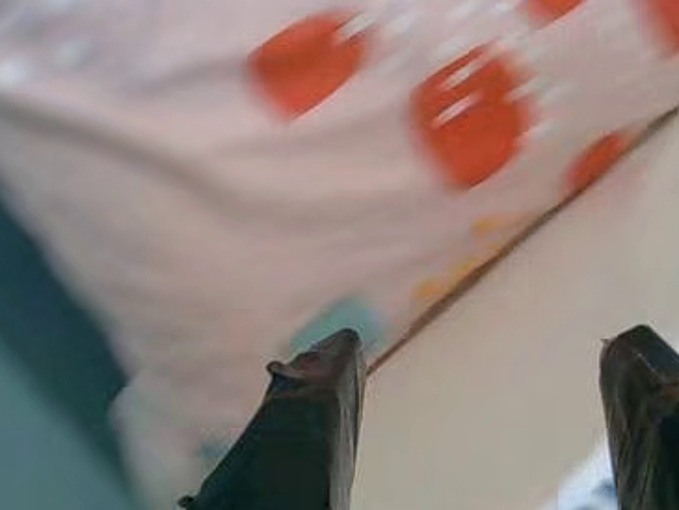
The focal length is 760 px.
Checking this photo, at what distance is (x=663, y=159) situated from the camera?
432 millimetres

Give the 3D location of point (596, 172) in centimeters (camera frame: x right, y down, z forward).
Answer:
(15.0, -4.8, 42.8)

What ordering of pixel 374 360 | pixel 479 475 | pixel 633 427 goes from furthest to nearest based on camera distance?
1. pixel 374 360
2. pixel 479 475
3. pixel 633 427

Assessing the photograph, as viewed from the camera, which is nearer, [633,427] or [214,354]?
[633,427]

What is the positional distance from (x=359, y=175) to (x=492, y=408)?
0.124m

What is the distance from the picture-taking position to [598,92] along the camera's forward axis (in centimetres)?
39.9

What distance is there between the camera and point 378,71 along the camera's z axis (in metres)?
0.351

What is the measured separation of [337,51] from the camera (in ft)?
1.134

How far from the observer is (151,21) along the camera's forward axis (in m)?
0.331

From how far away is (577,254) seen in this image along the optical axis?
1.312 ft

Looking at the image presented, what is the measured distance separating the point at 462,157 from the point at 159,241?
0.490 ft

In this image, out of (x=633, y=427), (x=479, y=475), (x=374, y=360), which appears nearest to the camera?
(x=633, y=427)

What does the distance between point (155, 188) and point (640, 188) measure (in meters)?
0.266

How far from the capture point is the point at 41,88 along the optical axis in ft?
1.103

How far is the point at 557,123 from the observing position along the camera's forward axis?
1.282 feet

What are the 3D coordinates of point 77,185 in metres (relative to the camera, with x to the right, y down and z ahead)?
(-0.116, -0.031, 0.347)

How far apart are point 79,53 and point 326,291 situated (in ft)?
0.491

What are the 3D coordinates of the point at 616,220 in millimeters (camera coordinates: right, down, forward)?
(154, -19, 408)

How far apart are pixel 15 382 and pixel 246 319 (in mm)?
346

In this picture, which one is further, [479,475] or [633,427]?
[479,475]

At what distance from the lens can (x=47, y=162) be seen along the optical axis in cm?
34.8

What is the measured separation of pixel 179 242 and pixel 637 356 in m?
0.277
